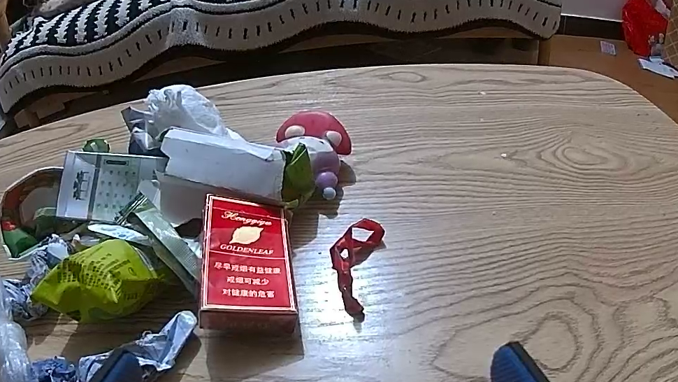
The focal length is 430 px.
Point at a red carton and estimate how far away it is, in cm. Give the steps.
Pixel: (248, 262)
Endpoints: (202, 261), (291, 265)
Apparent size = sqrt((291 - 202)^2 + (265 - 261)^2) = 89 px
Physical size: about 5.3 cm
Depth = focal length * physical size / apparent size = 430 * 5.3 / 89 = 25.6 cm
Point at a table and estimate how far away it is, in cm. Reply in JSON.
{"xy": [560, 229], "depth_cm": 28.2}
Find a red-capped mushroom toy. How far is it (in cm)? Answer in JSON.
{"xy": [316, 131], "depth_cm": 33.2}
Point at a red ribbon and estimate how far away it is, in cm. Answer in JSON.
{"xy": [346, 285], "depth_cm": 26.7}
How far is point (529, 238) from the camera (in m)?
0.279
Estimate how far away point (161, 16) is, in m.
0.897
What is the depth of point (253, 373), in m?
0.232
